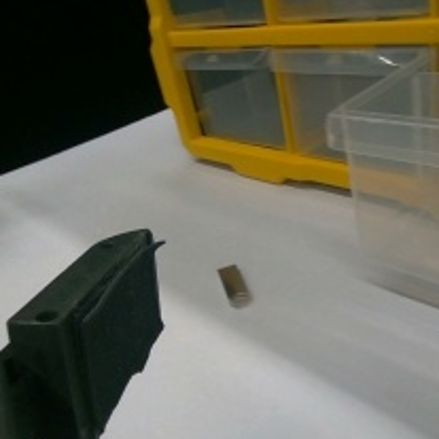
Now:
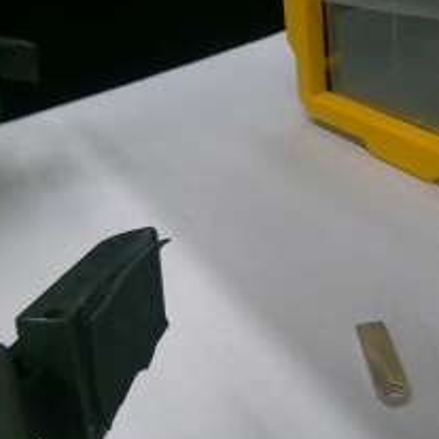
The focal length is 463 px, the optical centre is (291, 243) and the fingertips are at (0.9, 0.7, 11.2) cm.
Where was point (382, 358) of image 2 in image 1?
[232, 281]
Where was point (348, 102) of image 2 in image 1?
[218, 141]
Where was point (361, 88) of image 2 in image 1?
[228, 131]
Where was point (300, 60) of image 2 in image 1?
[178, 117]
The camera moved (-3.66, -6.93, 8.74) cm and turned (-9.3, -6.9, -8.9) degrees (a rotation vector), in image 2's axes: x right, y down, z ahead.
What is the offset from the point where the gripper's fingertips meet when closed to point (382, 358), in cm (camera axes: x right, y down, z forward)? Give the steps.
Match in image 1: (232, 281)
Lens distortion: small
Without the rotation = (232, 281) rotated by (9.3, 6.9, 8.9) degrees = (289, 201)
Disparity in y = 201 - 358 = -157 px
Pixels from centre = 201 - 243 = -42 px
Depth = (focal length * move down - pixels from centre * move ahead) / disparity = (463 * (-6.93) - (-42) * 8.74) / (-157) = (-3208.59 - (-367.08)) / (-157) = -2841.51 / (-157) = 18.1 cm
Right of the camera = (x - centre x) * depth / focal length = (382 - 291) * 18.1 / 463 = 3.6 cm
Down from the camera = (y - centre y) * depth / focal length = (358 - 243) * 18.1 / 463 = 4.5 cm
From the fingertips = (right, down, depth) - fingertips = (3.6, 4.5, 18.1) - (0.9, 0.7, 11.2) = (2.7, 3.8, 6.9) cm
If I closed now, would that point be between the fingertips? no
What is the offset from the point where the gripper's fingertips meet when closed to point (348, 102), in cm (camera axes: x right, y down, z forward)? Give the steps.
Match in image 1: (218, 141)
Lens distortion: small
Without the rotation = (218, 141) rotated by (9.3, 6.9, 8.9) degrees = (295, 54)
Disparity in x = 295 - 348 = -53 px
Pixels from centre = 295 - 291 = 4 px
Depth = (focal length * move right - pixels from centre * move ahead) / disparity = (463 * (-3.66) - 4 * 8.74) / (-53) = (-1694.58 - 34.96) / (-53) = -1729.54 / (-53) = 32.6 cm
Right of the camera = (x - centre x) * depth / focal length = (348 - 291) * 32.6 / 463 = 4.0 cm
Down from the camera = (y - centre y) * depth / focal length = (102 - 243) * 32.6 / 463 = -9.9 cm
From the fingertips = (right, down, depth) - fingertips = (4.0, -9.9, 32.6) - (0.9, 0.7, 11.2) = (3.1, -10.6, 21.4) cm
If I closed now, would that point be between the fingertips? no
